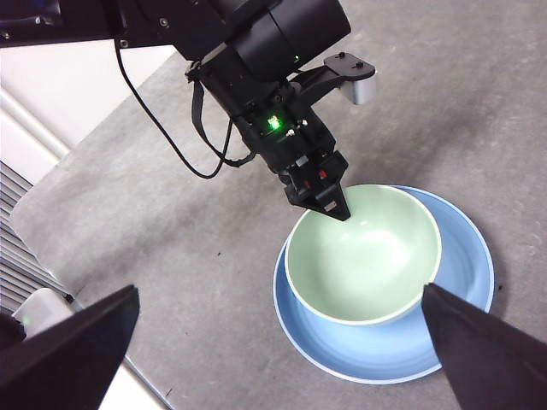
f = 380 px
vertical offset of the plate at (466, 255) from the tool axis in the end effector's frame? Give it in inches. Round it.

down by 4 inches

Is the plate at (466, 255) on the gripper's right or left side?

right

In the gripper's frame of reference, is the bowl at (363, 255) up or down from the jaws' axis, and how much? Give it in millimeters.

down by 116 millimeters

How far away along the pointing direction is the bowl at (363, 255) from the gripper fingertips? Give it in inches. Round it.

9 inches

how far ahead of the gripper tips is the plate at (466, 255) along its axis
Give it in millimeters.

203 millimeters

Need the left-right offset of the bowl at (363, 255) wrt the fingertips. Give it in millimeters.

right by 83 millimeters

